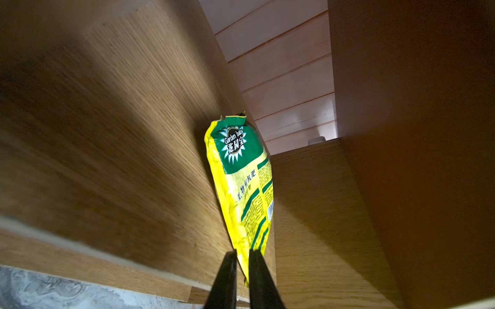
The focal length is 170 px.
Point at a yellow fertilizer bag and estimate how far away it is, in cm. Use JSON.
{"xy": [236, 152], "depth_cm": 14.3}
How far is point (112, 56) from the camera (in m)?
0.093
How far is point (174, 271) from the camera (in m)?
0.099
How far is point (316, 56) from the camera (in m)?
0.343
